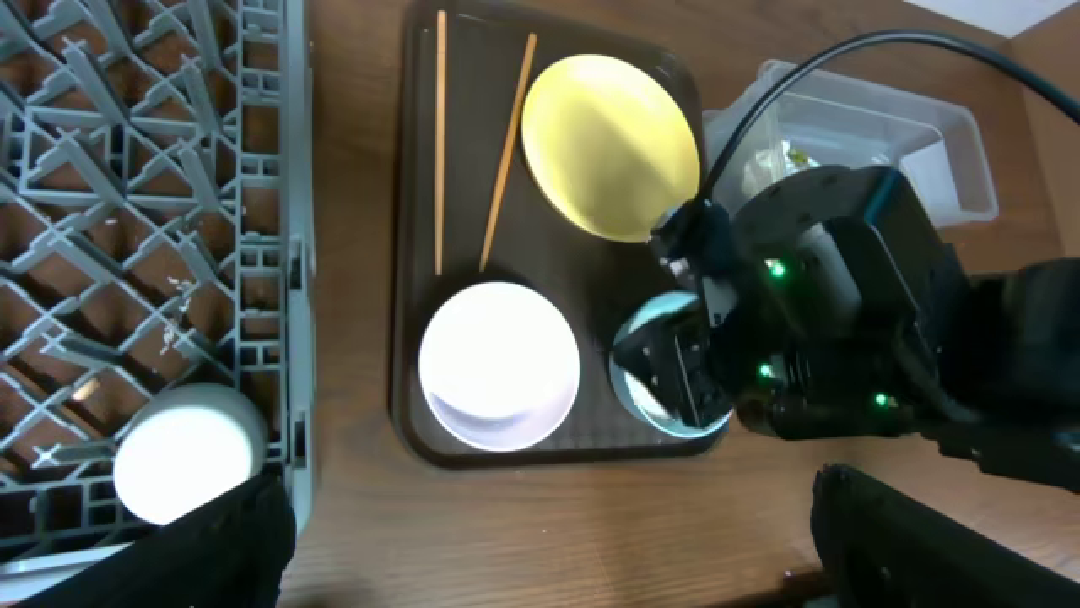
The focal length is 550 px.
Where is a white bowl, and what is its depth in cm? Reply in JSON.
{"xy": [500, 360], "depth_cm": 43.1}
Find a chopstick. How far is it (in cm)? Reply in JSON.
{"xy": [530, 44], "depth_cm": 50.9}
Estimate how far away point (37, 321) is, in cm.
32.3
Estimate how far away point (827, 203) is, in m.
0.227
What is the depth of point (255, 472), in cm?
28.5
